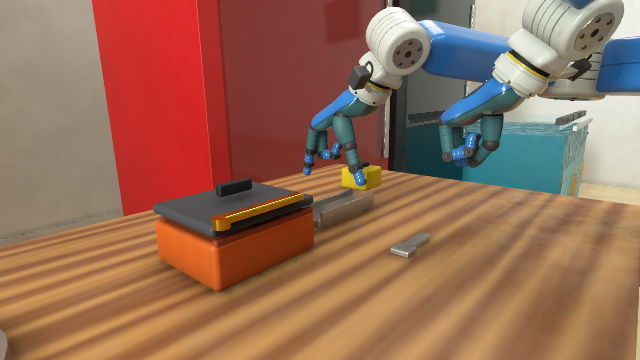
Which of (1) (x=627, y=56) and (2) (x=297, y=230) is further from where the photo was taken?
(1) (x=627, y=56)

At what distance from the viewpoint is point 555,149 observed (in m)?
1.95

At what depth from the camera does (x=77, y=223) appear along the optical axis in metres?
2.56

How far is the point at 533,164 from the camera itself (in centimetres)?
202.7

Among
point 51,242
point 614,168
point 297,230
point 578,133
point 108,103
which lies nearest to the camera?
point 297,230

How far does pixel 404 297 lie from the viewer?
339 millimetres

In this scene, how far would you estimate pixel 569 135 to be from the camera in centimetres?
199.4

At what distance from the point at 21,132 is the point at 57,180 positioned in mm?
359

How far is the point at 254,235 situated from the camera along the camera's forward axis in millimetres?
372

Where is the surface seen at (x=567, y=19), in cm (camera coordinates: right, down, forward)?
(25.0, -16.2, 37.1)

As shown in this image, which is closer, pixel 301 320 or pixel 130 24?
pixel 301 320

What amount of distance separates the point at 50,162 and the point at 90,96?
0.51m

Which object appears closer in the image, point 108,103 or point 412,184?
point 412,184

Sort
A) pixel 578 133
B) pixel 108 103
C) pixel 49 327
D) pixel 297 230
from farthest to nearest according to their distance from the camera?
1. pixel 578 133
2. pixel 108 103
3. pixel 297 230
4. pixel 49 327

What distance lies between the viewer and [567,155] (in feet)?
6.70

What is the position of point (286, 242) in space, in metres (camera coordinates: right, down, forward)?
(-0.037, 0.069, 0.409)

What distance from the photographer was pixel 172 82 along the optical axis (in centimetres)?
96.6

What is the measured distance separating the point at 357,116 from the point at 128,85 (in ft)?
2.96

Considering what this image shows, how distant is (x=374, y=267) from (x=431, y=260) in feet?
0.22

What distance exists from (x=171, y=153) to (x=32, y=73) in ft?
6.31

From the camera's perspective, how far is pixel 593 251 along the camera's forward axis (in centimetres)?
42.7

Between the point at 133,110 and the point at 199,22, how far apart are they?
458 mm

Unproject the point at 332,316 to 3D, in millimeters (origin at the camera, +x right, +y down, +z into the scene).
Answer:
(11, 116, 313)
